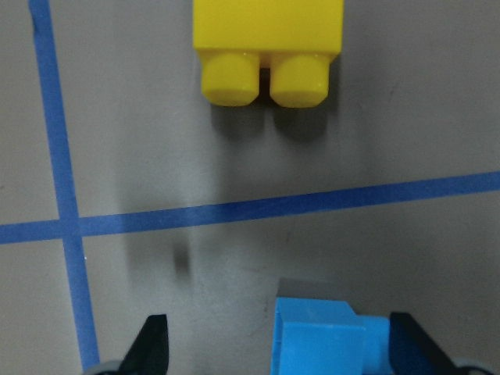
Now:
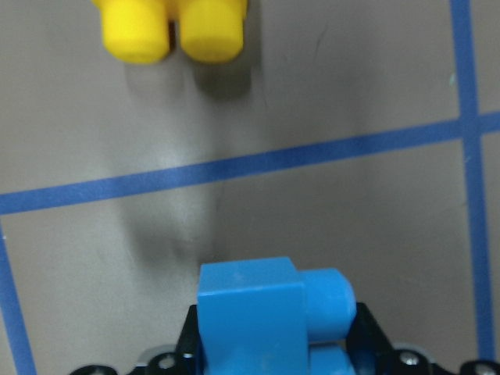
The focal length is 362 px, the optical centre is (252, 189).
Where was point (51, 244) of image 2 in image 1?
[131, 266]
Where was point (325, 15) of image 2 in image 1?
[400, 66]
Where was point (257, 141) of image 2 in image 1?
[328, 180]
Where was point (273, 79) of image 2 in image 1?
[347, 123]
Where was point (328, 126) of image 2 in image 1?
[397, 169]
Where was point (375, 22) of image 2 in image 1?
[448, 74]
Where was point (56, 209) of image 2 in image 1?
[138, 234]
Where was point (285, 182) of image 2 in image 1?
[352, 220]
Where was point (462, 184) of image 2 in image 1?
out of view
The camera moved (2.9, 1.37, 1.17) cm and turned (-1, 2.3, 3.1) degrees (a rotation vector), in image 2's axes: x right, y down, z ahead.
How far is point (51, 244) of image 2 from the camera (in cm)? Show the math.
Same point in image 1: (131, 266)
Lens distortion: small
With the camera's turn undone = (131, 266) rotated by (1, -2.3, -3.1) degrees = (119, 267)
Shift in x = 119 − 51 = 68 px
Pixels from centre = 119 − 252 = -133 px
Depth = (focal length × move right − pixels from centre × move ahead) ÷ shift = (362 × 2.9 − (-133) × 1.17) ÷ 68 = (1049.8 − (-155.61)) ÷ 68 = 1205.41 ÷ 68 = 17.7 cm
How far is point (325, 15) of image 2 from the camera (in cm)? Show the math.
Same point in image 1: (400, 66)
Lens distortion: small
With the camera's turn undone = (400, 66) rotated by (1, -2.3, -3.1) degrees = (377, 53)
Shift in x = 377 − 325 = 52 px
Pixels from centre = 377 − 252 = 125 px
Depth = (focal length × move right − pixels from centre × move ahead) ÷ shift = (362 × 2.9 − 125 × 1.17) ÷ 52 = (1049.8 − 146.25) ÷ 52 = 903.55 ÷ 52 = 17.4 cm
